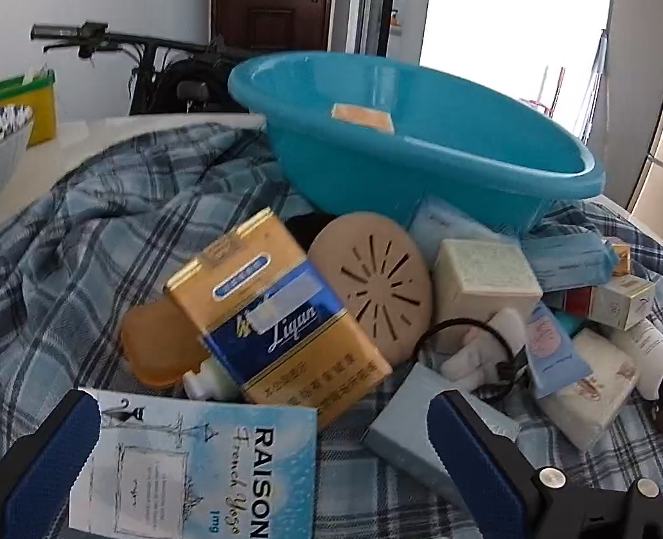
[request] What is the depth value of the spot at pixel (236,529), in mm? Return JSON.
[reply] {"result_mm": 108}
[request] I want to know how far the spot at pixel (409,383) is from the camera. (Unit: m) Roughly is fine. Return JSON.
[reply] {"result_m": 0.18}
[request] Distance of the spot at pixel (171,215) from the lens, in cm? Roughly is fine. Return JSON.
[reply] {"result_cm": 24}
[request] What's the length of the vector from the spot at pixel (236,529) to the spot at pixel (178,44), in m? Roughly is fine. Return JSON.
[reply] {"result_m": 0.80}
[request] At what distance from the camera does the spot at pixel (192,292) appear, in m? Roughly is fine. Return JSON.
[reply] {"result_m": 0.15}
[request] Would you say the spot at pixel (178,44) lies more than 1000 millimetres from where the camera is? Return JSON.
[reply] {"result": false}
